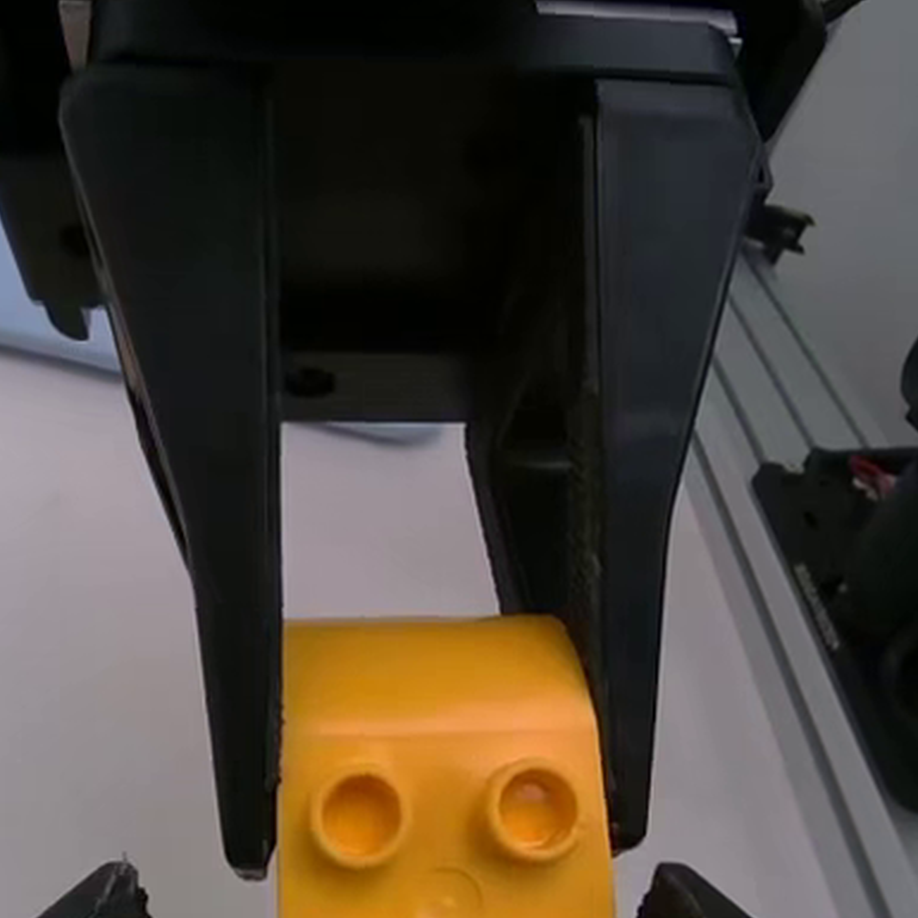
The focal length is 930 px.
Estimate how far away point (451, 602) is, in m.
0.404
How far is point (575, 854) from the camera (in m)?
0.084
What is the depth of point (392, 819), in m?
0.084
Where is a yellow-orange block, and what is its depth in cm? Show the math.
Position in the image: (447, 892)
Opposite edges: (277, 879), (611, 879)
Span in pixels = 611 - 277 = 334 px
Real span ≈ 3.0 cm
Depth = focal length × real span / span in pixels = 930 × 3.0 / 334 = 8.4 cm
